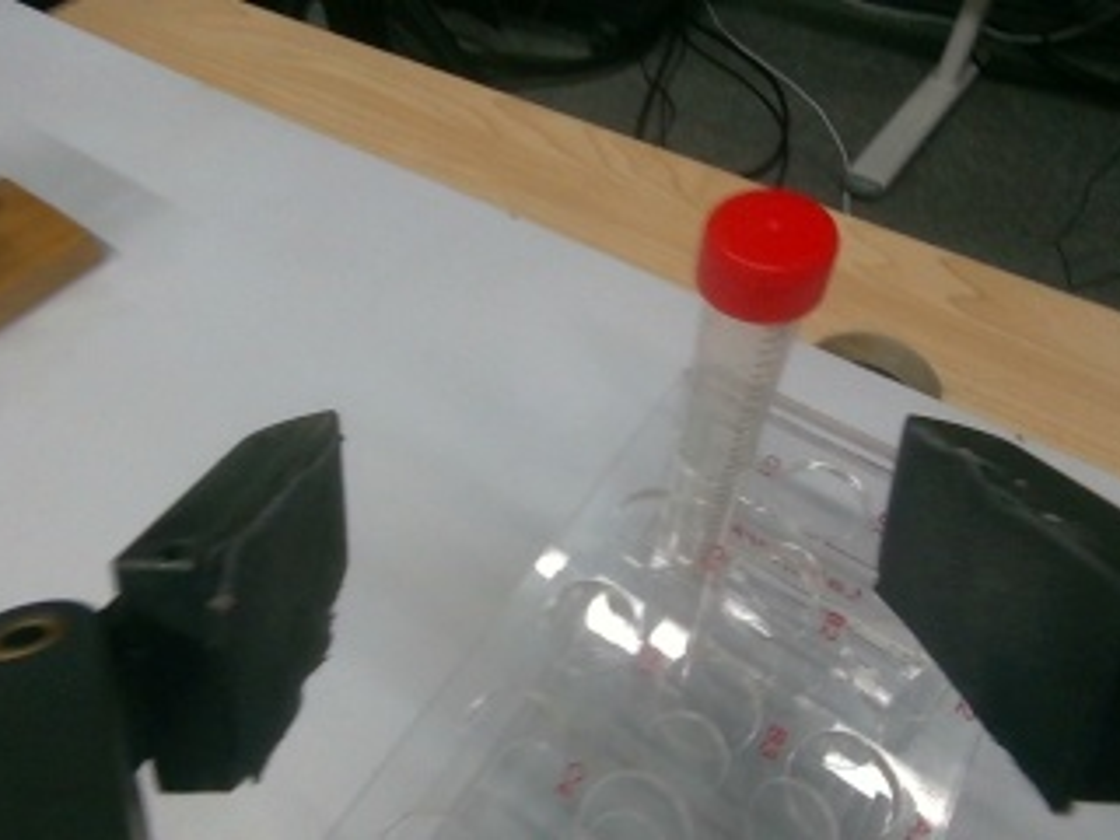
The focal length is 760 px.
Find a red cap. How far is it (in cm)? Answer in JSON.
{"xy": [768, 253], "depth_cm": 11.3}
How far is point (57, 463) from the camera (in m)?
0.254
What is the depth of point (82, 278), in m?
0.308
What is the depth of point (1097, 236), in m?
1.167
